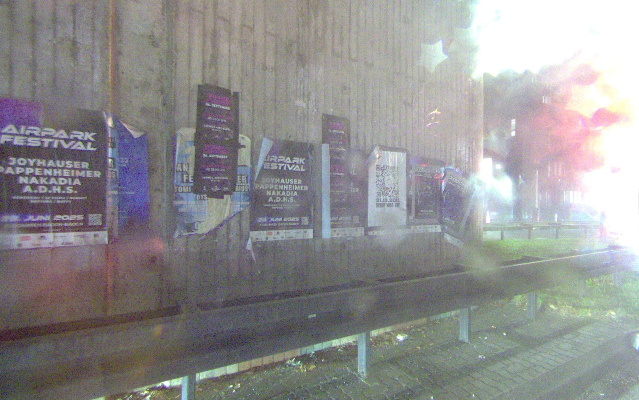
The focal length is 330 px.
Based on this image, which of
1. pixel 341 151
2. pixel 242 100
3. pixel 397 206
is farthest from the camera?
pixel 397 206

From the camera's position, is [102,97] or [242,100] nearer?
[102,97]

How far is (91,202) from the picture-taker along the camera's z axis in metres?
2.11

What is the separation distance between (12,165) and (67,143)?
0.29 m

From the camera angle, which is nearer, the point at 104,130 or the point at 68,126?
the point at 68,126

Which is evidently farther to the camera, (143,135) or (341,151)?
(341,151)

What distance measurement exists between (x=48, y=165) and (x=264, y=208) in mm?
1428

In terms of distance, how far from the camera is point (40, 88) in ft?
6.47

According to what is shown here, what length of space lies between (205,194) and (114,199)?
584 mm

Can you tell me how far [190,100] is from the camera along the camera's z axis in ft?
7.98

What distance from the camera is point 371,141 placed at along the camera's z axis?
3418 millimetres

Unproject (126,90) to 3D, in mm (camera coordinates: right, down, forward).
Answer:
(-1350, -743, 2265)

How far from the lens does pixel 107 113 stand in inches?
86.3

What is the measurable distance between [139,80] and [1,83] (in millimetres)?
720

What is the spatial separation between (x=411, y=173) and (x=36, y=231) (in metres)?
3.29

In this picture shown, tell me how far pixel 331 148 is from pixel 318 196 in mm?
471

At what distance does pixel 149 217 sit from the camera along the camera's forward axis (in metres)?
2.34

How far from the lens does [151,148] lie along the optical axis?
7.66ft

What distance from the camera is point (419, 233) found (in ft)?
12.4

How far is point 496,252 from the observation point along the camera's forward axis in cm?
864

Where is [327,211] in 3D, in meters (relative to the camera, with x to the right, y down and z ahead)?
(0.06, 0.08, 3.07)

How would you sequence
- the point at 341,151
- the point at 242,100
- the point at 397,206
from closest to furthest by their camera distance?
the point at 242,100 → the point at 341,151 → the point at 397,206

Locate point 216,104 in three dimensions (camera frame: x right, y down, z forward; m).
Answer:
(-0.82, -0.73, 2.53)
